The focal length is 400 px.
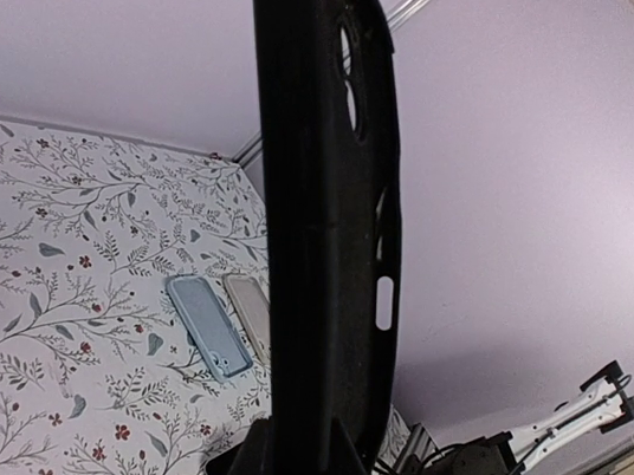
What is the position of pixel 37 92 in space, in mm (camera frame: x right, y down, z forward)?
(-389, -203, 444)

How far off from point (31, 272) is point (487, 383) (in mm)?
791

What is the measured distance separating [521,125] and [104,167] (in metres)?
0.737

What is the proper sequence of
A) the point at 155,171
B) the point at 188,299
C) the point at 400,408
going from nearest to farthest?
the point at 188,299 → the point at 155,171 → the point at 400,408

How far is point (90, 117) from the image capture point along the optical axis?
551 mm

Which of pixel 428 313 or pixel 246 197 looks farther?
pixel 246 197

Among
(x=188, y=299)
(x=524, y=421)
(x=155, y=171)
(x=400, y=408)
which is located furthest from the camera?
(x=400, y=408)

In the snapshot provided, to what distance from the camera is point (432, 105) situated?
30.28 inches

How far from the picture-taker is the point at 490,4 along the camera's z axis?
701mm

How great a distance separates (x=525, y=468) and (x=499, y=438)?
5.2cm

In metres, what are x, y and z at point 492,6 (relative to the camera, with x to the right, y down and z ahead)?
(0.375, -0.481, 0.699)

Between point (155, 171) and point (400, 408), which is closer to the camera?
point (155, 171)

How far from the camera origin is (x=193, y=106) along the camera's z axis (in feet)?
2.282

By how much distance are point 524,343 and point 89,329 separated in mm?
731

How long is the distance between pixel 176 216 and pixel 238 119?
0.308 m

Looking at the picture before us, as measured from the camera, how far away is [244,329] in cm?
57.2

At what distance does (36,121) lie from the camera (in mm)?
480

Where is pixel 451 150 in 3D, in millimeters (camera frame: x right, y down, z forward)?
(266, -170, 757)

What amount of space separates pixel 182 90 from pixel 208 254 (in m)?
0.290

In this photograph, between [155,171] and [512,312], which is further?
[512,312]

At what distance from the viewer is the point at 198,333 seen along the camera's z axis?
477mm

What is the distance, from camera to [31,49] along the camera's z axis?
0.383 m

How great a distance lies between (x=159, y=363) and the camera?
1.363 feet
